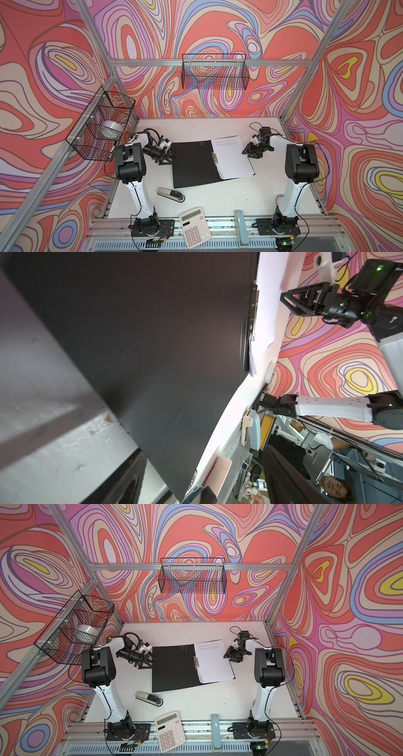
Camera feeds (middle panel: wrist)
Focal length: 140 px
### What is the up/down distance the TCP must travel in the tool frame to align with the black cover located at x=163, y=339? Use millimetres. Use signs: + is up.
63

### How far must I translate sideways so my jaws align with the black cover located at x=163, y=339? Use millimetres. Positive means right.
-28

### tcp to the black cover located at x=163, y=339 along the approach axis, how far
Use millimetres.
45

